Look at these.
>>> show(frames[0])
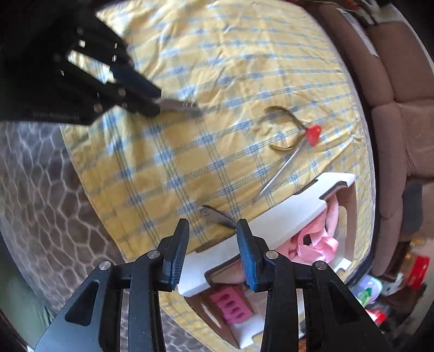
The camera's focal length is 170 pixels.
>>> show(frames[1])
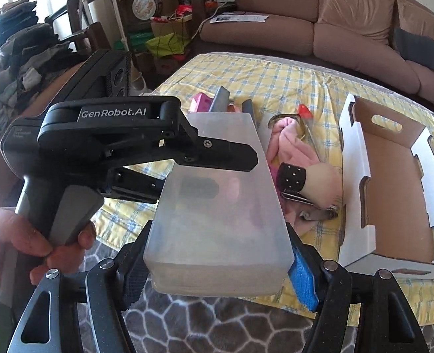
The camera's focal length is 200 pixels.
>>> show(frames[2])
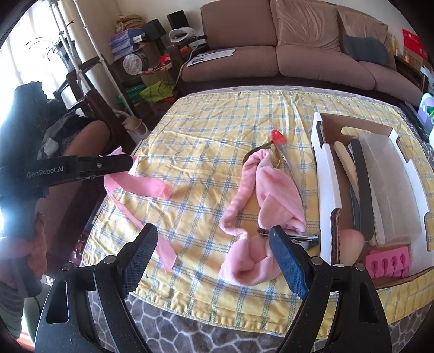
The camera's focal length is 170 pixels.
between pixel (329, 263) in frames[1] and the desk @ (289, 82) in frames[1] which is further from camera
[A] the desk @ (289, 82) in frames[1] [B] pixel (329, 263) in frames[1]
[A] the desk @ (289, 82) in frames[1]
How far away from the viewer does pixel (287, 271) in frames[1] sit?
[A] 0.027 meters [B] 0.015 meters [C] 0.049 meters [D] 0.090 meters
[D] 0.090 meters
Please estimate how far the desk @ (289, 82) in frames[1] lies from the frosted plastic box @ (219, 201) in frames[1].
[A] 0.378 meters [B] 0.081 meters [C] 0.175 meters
[A] 0.378 meters
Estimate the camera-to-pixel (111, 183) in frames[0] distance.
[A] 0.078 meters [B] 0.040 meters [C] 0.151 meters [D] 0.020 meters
[C] 0.151 meters
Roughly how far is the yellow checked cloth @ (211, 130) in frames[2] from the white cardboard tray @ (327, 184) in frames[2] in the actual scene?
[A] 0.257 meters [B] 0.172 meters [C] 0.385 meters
[A] 0.257 meters
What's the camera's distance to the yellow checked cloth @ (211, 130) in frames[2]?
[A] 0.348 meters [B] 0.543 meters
[A] 0.348 meters
